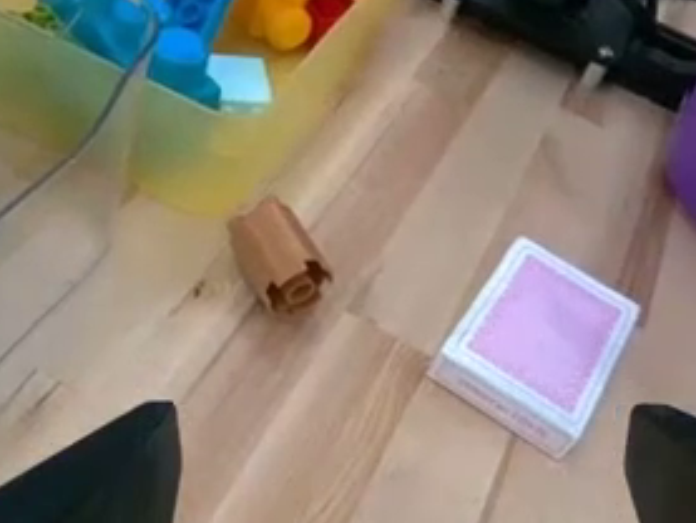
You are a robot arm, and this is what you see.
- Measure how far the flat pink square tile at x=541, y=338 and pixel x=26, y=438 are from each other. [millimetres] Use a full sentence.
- distance from the flat pink square tile at x=541, y=338 to pixel x=26, y=438 is roughly 214 millimetres
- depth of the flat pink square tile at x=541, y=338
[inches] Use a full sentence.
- The flat pink square tile at x=541, y=338 has a depth from the camera of 14 inches.
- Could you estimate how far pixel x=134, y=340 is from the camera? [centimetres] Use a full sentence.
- Along the camera's viewing axis, pixel x=134, y=340 is 33 centimetres out.
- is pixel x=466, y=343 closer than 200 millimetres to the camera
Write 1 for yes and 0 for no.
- 0
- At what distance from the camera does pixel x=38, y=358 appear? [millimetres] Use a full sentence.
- From where the picture was taken, pixel x=38, y=358 is about 311 millimetres away.
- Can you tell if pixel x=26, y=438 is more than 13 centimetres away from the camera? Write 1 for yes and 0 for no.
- 1
